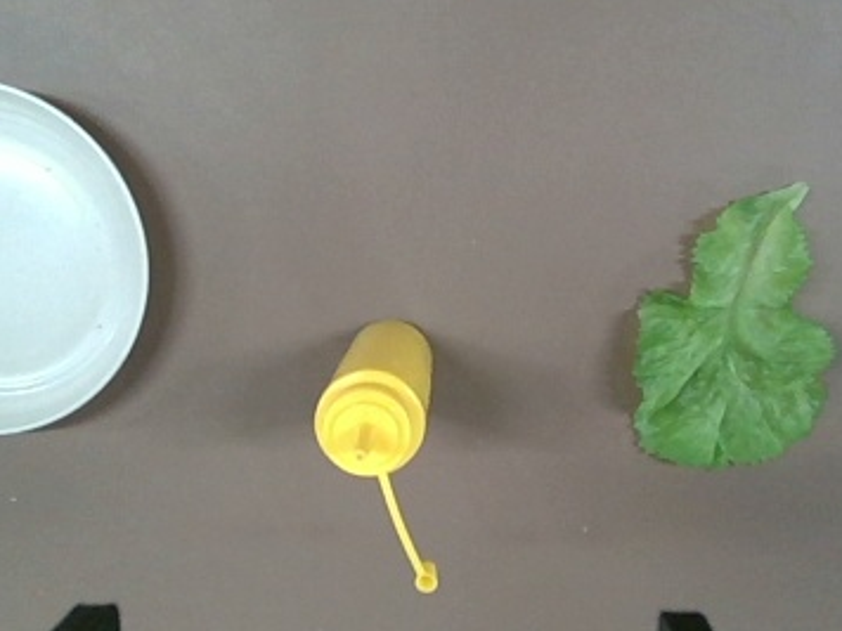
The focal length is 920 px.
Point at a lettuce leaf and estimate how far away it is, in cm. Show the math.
Location: (732, 365)
Opposite edges: (734, 204), (734, 464)
Size in the image = 464 - 204 = 260 px
True size ≈ 15.1 cm
Distance = focal length * true size / size in the image = 920 * 15.1 / 260 = 53.4 cm
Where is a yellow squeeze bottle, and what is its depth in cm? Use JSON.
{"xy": [370, 414], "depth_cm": 38.2}
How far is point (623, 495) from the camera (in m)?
0.55
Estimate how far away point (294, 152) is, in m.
0.52
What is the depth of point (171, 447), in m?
0.54
